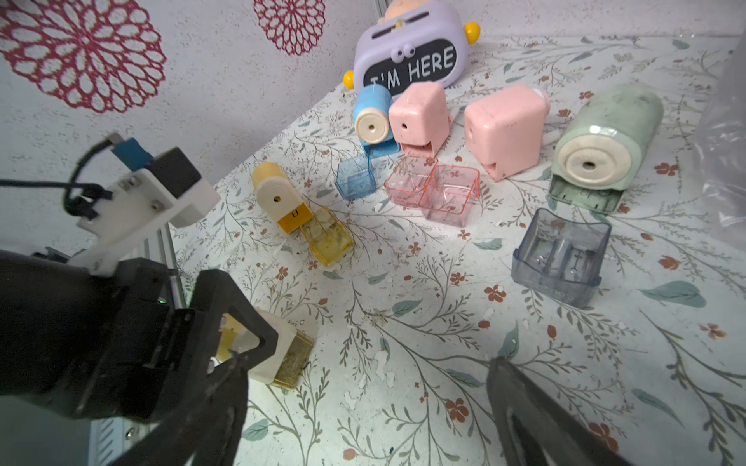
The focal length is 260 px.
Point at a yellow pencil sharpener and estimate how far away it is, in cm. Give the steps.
Pixel: (278, 196)
Opposite edges: (262, 208), (293, 186)
Apparent size = sqrt((293 - 262)^2 + (208 - 186)^2) = 38 px
Actual size ≈ 4.8 cm
Distance from the camera = focal length * actual size / apparent size = 260 * 4.8 / 38 = 32.8 cm
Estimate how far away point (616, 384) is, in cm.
17.7
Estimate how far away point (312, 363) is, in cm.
26.1
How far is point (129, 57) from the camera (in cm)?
46.6
